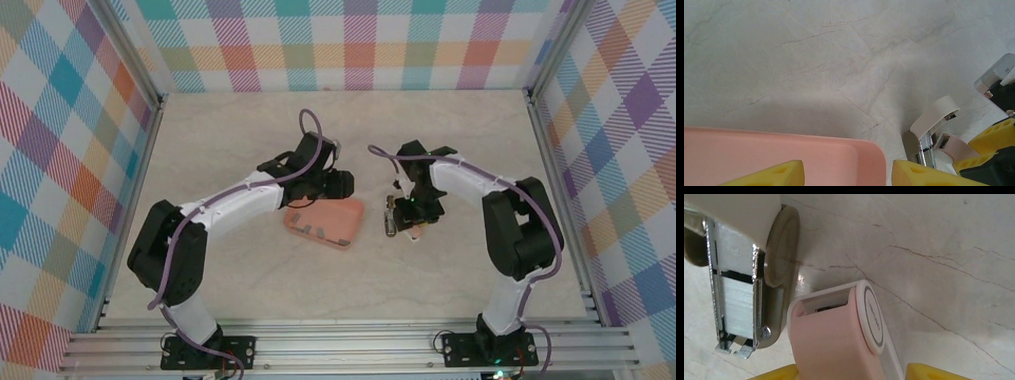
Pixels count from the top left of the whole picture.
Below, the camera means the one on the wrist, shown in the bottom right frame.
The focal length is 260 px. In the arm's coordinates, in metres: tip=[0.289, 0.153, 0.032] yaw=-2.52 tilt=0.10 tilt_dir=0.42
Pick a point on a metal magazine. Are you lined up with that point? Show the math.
Metal magazine: pixel (735, 292)
Spot straight below the gripper: (854, 377)
Gap right in the picture ≈ -0.039 m
Gap up in the picture ≈ 0.032 m
Picture right, in the arm's axes = (cos(yaw), sin(yaw)) = (cos(-2.52), sin(-2.52)) = (-0.813, -0.582)
Picture up, in the arm's axes = (-sin(yaw), cos(yaw)) = (0.582, -0.813)
Move = gap right × picture right + gap up × picture up = -0.039 × (-0.813, -0.582) + 0.032 × (0.582, -0.813) = (0.050, -0.003) m
Target = tip + move = (0.289, 0.153) + (0.050, -0.003) = (0.339, 0.150) m
Distance to move = √(0.050² + (-0.003)²) = 0.050 m
Lined up (within 0.02 m)? 0.050 ≥ 0.02, so no
